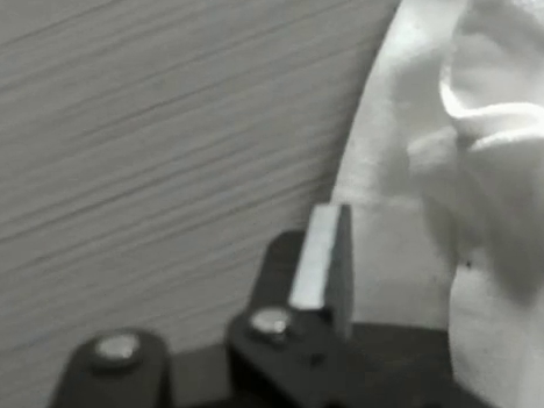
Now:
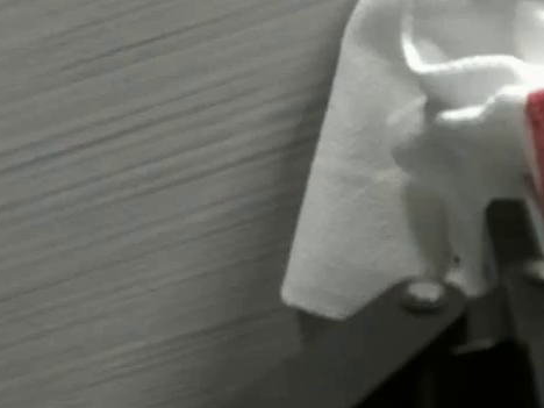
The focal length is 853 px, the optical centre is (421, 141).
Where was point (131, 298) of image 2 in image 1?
[161, 329]
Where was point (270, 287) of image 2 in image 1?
hidden
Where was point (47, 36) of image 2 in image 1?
[66, 106]
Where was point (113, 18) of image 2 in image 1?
[125, 86]
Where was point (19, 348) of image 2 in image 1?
hidden
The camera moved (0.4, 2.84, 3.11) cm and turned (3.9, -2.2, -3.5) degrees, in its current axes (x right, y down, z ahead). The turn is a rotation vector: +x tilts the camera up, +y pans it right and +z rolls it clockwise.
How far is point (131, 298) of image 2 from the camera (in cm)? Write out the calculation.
In image 1: (161, 329)
Lens distortion: small
Corrected for the turn = (161, 329) rotated by (-3.9, 2.2, 3.5) degrees = (180, 373)
Parallax in y = 373 - 298 = 75 px
Pixels from centre = 373 - 141 = 232 px
Depth = (focal length × move down - pixels from centre × move ahead) / parallax = (853 × 2.84 - 232 × 3.11) / 75 = (2422.52 - 721.52) / 75 = 1701 / 75 = 22.7 cm
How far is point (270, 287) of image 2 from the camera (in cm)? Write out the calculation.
In image 1: hidden, so can't triangulate
Estimated depth ≈ 22.5 cm
